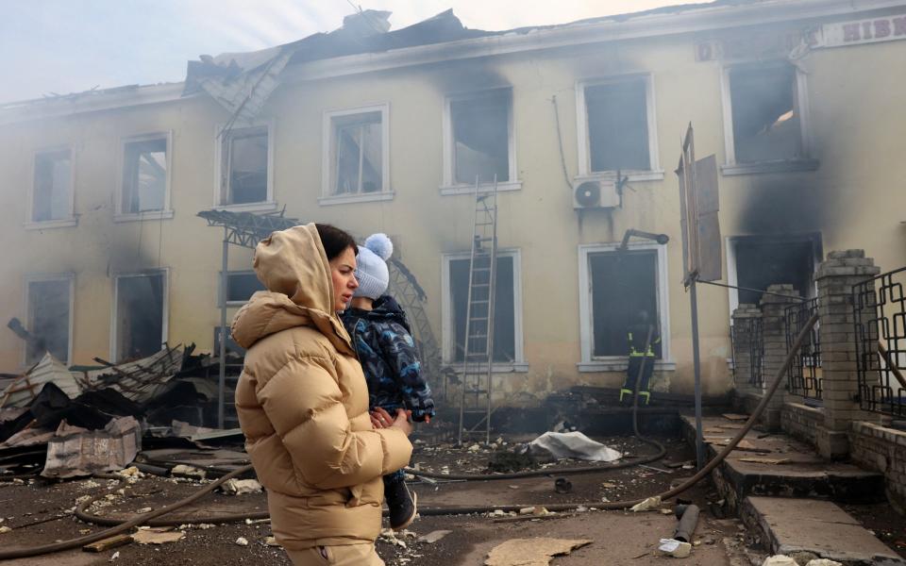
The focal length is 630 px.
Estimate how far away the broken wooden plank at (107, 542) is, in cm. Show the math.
Edges: (84, 551), (131, 536)
True size ≈ 37.0 cm
Size in pixels = sqrt((131 - 84)^2 + (551 - 536)^2) = 49 px
Distance from the camera = focal length * true size / size in pixels = 630 * 37.0 / 49 = 475.7 cm
